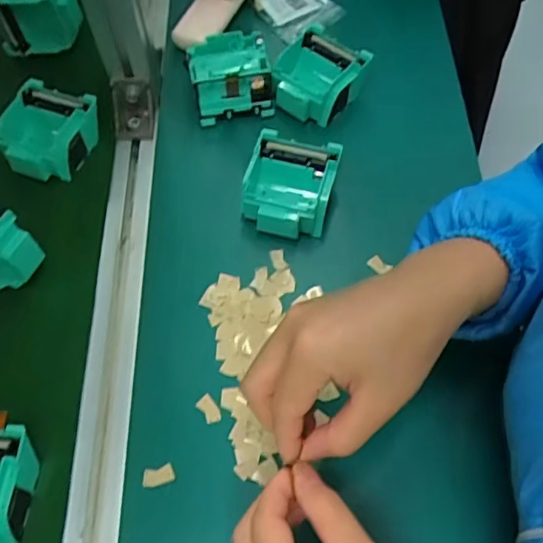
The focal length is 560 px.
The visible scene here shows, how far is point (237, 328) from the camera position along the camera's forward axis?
43.1cm

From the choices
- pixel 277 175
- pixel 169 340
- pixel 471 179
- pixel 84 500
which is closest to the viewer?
pixel 84 500

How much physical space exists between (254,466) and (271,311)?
0.383ft

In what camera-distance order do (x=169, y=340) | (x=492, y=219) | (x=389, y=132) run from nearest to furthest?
(x=492, y=219) → (x=169, y=340) → (x=389, y=132)

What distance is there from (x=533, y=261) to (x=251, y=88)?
298mm

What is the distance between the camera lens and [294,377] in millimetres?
291

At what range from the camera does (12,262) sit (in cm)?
42.1

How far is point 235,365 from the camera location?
16.55 inches

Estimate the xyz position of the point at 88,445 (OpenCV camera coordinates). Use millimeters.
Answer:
(-130, 123, 396)

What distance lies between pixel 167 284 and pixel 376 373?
0.220 meters

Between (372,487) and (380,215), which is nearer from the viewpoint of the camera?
(372,487)

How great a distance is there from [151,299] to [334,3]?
1.153 feet

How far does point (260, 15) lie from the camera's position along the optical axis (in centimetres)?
56.6

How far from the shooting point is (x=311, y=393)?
0.295 meters

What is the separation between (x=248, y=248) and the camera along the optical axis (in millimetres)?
472

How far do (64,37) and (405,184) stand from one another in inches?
15.29

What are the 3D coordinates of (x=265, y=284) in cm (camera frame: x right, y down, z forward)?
(-0.4, 1.0, 45.2)

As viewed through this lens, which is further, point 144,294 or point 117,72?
point 117,72

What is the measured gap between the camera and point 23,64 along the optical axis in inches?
22.58

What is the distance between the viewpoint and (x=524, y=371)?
306mm

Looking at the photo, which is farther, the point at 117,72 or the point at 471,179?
the point at 471,179

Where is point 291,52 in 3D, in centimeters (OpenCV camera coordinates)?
(1.9, -20.4, 52.1)

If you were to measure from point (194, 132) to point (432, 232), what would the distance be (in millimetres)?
240
